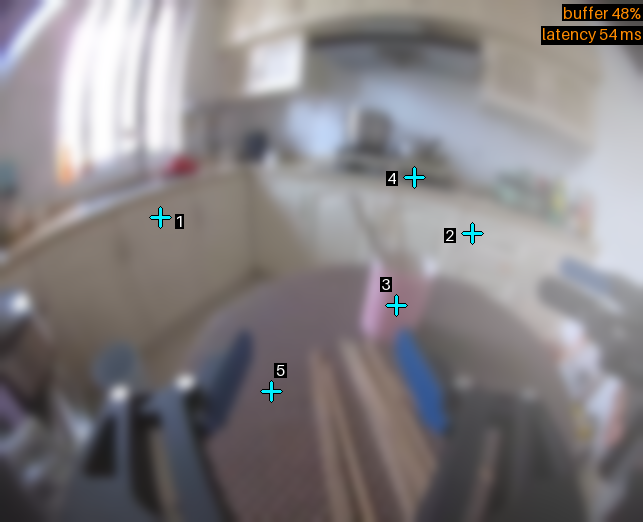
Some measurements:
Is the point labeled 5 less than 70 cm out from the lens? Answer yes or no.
yes
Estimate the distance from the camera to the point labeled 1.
104.3 cm or so.
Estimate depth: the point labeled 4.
Approximately 125.7 cm.
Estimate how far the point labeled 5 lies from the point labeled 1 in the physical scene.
roughly 115.1 cm
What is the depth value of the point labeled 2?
105.2 cm, roughly.
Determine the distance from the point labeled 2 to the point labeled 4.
44.9 cm or so.
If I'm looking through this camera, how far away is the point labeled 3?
Roughly 32.2 cm from the viewpoint.
